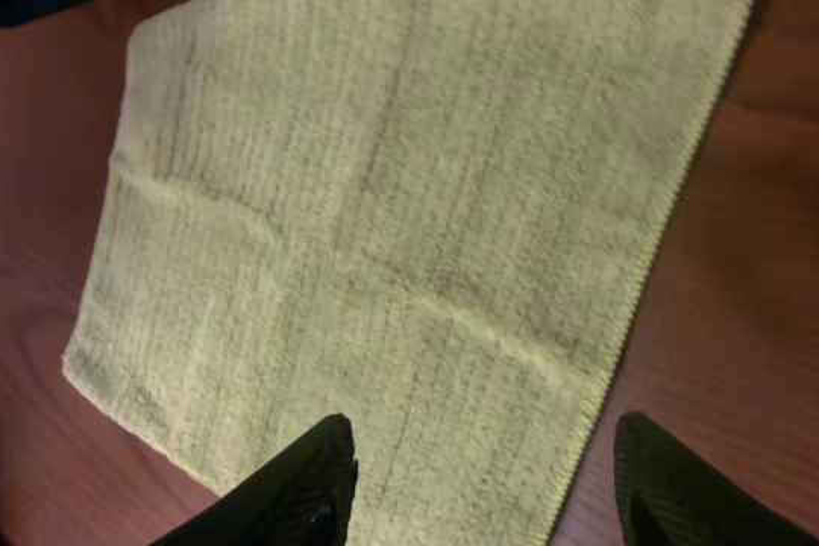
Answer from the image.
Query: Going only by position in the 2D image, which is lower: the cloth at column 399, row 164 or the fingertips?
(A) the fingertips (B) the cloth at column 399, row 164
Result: A
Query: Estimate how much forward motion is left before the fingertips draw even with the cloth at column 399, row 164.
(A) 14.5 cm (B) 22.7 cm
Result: A
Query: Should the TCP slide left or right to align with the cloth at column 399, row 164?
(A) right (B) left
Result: B
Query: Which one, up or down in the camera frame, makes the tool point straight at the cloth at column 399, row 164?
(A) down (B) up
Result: B
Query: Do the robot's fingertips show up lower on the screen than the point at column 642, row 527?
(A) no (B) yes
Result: A
